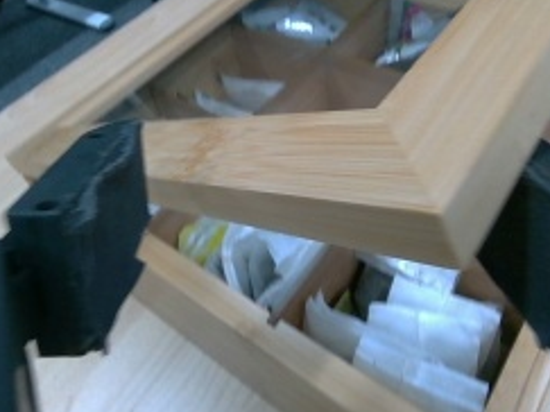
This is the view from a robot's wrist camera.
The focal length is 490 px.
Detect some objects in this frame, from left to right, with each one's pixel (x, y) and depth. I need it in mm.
- yellow packet: [200, 241]; 219 mm
- white tea bag packet: [252, 96]; 292 mm
- white tea bag packet: [340, 333]; 164 mm
- white tea bag packet: [426, 336]; 176 mm
- white tea bag packet: [442, 279]; 188 mm

